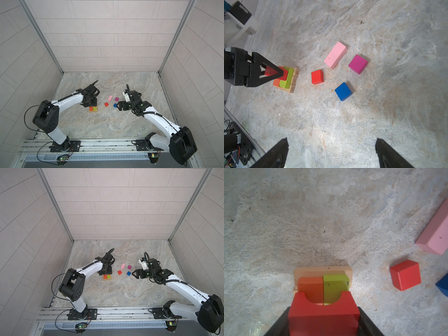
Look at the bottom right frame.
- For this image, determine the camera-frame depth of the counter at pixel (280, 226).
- 10.8 cm
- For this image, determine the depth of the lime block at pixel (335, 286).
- 10.4 cm
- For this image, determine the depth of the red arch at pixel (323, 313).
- 7.7 cm
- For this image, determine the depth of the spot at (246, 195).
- 9.6 cm
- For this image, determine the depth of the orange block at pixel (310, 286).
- 9.9 cm
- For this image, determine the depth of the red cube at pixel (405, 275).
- 13.8 cm
